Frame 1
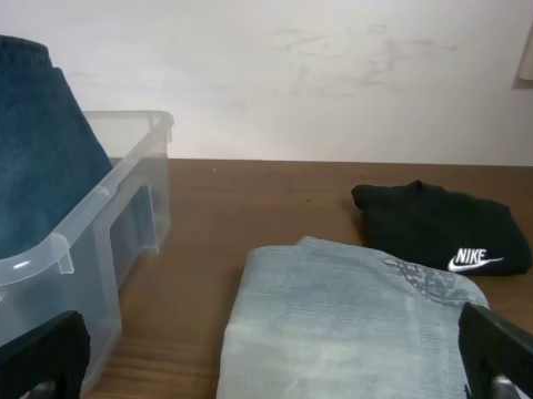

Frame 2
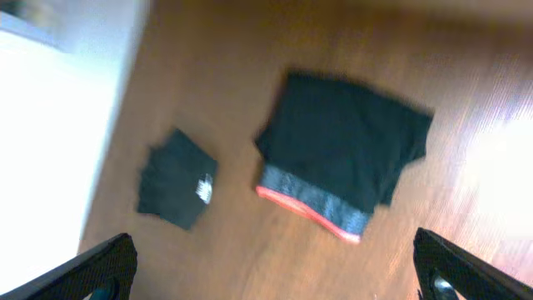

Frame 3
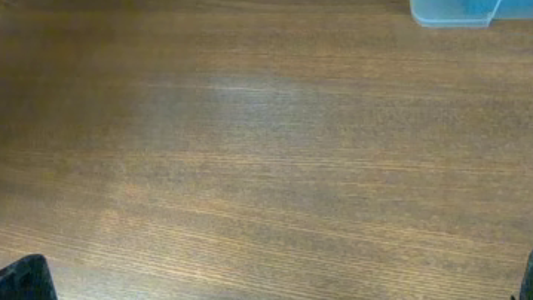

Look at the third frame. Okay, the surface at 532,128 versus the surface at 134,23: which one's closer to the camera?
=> The surface at 532,128.
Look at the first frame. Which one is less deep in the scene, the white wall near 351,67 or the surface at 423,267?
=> The surface at 423,267.
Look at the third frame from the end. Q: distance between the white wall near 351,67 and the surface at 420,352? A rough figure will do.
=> 43 cm.
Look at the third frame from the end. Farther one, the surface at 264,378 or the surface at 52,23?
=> The surface at 52,23.
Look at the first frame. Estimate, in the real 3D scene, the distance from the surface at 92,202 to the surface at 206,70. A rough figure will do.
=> 38 cm.
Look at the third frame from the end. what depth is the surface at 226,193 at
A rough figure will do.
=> 52 cm.
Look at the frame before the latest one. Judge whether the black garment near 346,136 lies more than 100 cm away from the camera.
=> No.
